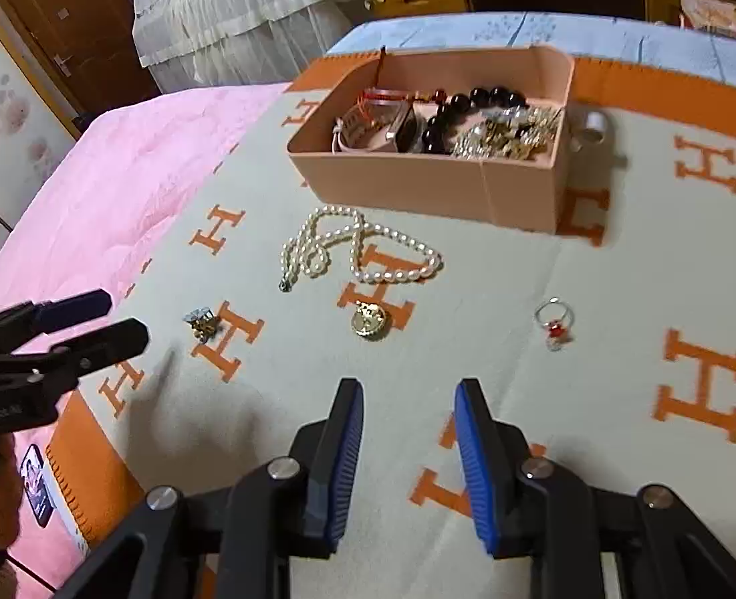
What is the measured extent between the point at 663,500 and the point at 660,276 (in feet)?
0.479

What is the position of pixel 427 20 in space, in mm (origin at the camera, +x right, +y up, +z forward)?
(65, 342, 414)

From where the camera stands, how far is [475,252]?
8.45 inches

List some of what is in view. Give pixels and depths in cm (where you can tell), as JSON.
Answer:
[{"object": "gold pendant", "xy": [370, 322], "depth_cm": 21.2}, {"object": "pink box", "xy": [433, 175], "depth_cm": 20.7}, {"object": "blue flower brooch", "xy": [202, 323], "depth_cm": 25.7}, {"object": "red stone", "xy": [553, 327], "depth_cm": 16.8}, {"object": "pearl necklace", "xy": [359, 245]}, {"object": "small white spool", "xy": [592, 128], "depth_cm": 19.1}]

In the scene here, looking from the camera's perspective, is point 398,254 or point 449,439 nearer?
point 449,439

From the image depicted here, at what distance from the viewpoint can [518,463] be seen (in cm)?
8.1

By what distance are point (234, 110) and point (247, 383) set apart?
0.724m

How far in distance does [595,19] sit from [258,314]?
436 millimetres

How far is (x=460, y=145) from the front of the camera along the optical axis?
23.7cm

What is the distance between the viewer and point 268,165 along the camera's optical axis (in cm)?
34.2

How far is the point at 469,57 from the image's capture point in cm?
25.4

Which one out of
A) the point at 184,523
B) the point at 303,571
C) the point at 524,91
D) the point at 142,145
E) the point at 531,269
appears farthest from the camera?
the point at 142,145

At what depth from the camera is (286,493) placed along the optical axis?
7.5cm

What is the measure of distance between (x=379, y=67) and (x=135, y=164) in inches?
33.03

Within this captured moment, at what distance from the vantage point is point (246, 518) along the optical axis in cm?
6.6

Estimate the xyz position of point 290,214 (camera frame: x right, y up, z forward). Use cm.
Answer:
(-5.7, 6.2, 29.2)

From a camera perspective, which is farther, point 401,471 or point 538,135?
point 538,135

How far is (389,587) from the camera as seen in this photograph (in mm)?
144
